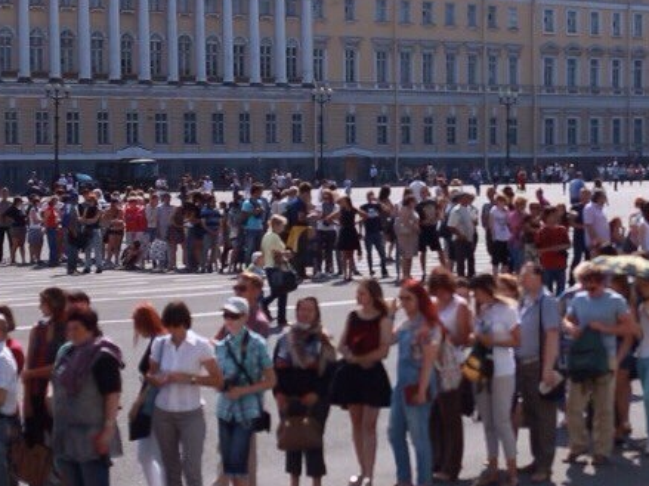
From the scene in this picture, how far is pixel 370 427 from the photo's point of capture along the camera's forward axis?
43.5ft

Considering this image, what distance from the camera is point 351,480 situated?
13.6 meters

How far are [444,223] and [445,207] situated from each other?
8.79ft

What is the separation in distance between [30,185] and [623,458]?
5535cm

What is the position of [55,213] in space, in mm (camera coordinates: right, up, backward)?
(-5427, 596, -37472)

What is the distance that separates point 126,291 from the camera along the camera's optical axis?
101 ft

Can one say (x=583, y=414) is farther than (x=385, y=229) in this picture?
No

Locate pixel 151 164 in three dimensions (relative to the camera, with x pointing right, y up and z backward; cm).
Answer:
(-732, 331, -7855)

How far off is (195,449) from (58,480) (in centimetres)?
159

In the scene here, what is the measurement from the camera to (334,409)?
55.1 ft

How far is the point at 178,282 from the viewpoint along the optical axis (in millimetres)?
32541

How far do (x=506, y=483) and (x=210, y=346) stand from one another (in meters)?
2.75

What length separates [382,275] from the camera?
107ft

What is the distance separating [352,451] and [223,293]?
15.0 metres

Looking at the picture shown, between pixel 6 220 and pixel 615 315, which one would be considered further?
pixel 6 220

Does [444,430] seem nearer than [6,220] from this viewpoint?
Yes

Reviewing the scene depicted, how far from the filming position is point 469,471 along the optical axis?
1414 cm

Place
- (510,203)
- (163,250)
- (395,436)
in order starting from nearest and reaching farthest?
(395,436) < (510,203) < (163,250)

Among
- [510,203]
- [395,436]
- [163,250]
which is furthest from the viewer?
[163,250]

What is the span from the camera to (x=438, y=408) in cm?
1367

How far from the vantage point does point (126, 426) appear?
52.5 feet

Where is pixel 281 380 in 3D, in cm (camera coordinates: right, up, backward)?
(-30, -95, -1288)

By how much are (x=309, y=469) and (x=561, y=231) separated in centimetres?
1123
